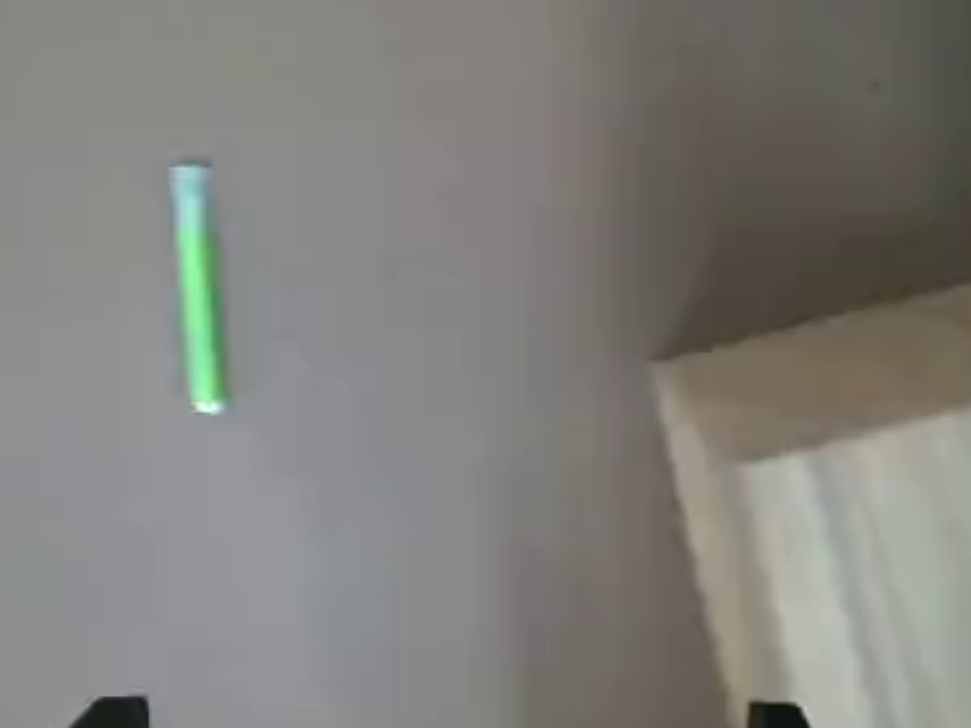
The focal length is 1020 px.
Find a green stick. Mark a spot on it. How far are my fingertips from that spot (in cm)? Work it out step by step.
Where the fingertips would meet: pixel (454, 716), depth ≈ 15.6 cm
Green stick: pixel (197, 293), depth ≈ 54.5 cm
Ahead = object depth − fingertip depth = 54.5 − 15.6 = 38.9 cm
Right of the fingertips ≈ -15.9 cm
Down from the fingertips ≈ -10.1 cm
Straight-line distance = √(ahead² + right² + down²) = √(38.9² + (-15.9)² + (-10.1)²) = 43.2 cm
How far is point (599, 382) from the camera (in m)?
0.56
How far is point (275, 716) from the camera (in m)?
0.59
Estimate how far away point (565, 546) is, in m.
0.57
